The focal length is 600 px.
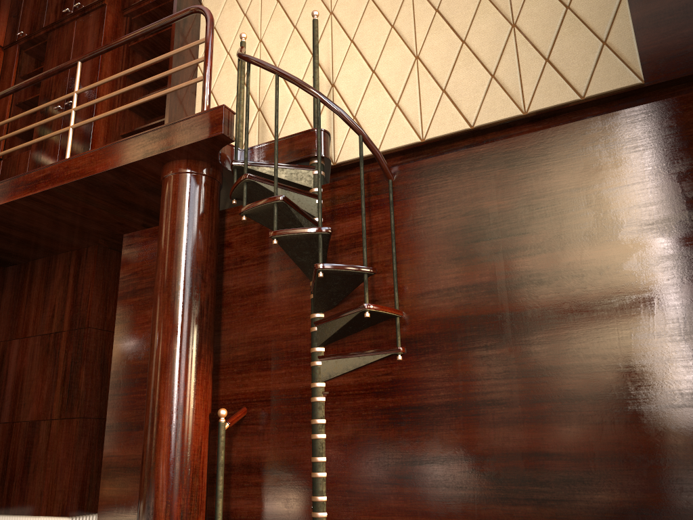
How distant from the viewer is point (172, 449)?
2712 millimetres

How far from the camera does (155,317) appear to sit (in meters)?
2.95

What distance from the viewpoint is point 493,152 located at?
2.74 meters

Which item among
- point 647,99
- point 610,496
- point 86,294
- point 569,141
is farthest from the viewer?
point 86,294

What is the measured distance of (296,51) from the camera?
427 centimetres

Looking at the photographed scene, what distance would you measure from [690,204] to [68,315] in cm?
393

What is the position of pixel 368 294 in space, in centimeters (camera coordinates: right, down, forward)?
(10, 16, 285)

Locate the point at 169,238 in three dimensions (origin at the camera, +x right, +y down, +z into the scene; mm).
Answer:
(-893, -108, 3029)

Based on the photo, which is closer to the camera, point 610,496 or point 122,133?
point 610,496

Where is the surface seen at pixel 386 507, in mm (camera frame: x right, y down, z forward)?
(168, 1051, 2551)

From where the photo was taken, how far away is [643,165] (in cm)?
242

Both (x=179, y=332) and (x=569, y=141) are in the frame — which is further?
(x=179, y=332)

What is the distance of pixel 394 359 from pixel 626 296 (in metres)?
0.99

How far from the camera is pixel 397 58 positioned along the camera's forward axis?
3836 millimetres

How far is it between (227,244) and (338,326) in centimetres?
96

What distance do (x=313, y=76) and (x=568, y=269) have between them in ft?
5.84

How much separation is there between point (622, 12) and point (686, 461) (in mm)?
2333

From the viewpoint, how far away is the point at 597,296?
2.37 m

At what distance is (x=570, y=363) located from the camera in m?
2.36

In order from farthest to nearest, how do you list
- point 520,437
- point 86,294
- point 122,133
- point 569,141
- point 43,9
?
point 43,9 → point 122,133 → point 86,294 → point 569,141 → point 520,437

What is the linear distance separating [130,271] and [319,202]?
1.59m

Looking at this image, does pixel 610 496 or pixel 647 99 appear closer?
pixel 610 496

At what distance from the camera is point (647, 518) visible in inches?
82.9
